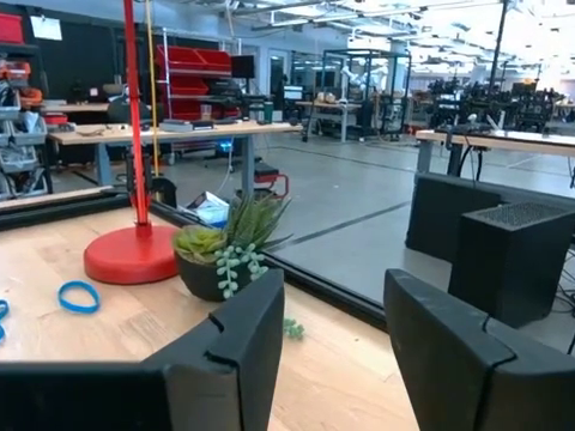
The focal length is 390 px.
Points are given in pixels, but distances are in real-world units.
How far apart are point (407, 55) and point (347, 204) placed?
8.065ft

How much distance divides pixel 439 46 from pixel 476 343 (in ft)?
18.003

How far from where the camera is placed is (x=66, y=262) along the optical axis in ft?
1.757

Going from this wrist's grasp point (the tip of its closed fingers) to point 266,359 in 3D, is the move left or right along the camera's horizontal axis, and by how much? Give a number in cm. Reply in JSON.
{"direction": "left", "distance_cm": 1.7}

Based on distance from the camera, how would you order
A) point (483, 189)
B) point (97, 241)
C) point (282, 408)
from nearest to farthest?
point (282, 408)
point (97, 241)
point (483, 189)

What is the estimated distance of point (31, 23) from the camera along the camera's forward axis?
142.20 inches

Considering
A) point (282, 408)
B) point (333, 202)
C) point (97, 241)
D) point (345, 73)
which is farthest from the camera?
point (345, 73)

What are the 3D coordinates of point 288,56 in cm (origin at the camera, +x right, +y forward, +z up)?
(1.0, 506.2, 207.6)

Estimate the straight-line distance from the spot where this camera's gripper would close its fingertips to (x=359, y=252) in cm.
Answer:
255.2

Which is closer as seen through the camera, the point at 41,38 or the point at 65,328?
the point at 65,328

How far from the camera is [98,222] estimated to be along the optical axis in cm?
69.2

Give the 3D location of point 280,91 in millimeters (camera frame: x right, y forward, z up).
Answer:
(-85, 5127, 1640)

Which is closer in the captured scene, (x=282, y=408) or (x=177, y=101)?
(x=282, y=408)

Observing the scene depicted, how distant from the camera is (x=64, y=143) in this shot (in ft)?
6.936

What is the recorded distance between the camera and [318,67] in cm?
511.1

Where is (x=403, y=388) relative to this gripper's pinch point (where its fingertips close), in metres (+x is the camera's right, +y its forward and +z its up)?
(0.088, 0.224, -0.132)

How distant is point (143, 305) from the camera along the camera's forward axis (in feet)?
1.453

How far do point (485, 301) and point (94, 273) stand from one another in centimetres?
169.5

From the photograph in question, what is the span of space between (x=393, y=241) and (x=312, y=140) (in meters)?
3.024

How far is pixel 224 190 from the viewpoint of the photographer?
3565mm

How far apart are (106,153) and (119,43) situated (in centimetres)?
243.8

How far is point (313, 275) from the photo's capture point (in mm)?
490

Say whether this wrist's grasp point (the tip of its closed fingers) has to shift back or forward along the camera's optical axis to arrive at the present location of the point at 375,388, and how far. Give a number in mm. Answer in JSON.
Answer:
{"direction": "forward", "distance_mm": 223}

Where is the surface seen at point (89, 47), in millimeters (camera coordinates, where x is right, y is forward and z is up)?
(-2072, 4061, 1759)

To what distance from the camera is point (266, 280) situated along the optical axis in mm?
95

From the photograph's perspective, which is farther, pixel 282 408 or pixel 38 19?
pixel 38 19

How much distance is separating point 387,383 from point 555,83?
5.090 m
